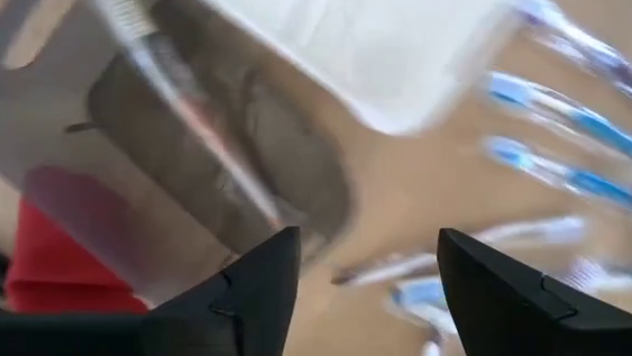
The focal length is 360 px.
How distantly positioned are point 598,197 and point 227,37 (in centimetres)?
27.8

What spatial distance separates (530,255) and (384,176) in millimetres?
123

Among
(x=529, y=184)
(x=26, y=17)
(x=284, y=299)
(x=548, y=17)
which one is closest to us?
(x=284, y=299)

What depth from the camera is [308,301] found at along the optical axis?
0.967 feet

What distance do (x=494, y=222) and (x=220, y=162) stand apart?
0.206m

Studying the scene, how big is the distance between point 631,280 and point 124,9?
37.9 centimetres

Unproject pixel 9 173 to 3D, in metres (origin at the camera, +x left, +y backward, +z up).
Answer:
(0.245, -0.302, 0.004)

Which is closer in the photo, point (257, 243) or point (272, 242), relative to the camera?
point (272, 242)

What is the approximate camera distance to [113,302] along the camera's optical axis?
290mm

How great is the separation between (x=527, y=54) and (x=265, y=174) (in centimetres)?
19.5

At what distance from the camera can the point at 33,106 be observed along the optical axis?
28.3cm

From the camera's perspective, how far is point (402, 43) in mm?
234

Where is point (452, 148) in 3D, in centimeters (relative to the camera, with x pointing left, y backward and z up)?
(-9.6, -24.9, 2.0)

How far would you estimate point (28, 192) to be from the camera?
290mm

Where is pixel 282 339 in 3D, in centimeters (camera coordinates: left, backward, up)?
(0.8, -8.6, -3.8)

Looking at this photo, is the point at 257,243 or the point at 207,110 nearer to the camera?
the point at 207,110

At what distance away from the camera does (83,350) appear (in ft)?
0.122

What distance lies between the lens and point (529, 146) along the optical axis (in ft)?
0.784

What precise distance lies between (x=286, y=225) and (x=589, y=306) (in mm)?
231

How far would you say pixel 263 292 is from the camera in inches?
2.78

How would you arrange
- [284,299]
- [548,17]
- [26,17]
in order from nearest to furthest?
[284,299]
[548,17]
[26,17]

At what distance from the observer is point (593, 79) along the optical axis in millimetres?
224

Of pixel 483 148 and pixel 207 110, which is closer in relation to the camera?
pixel 483 148
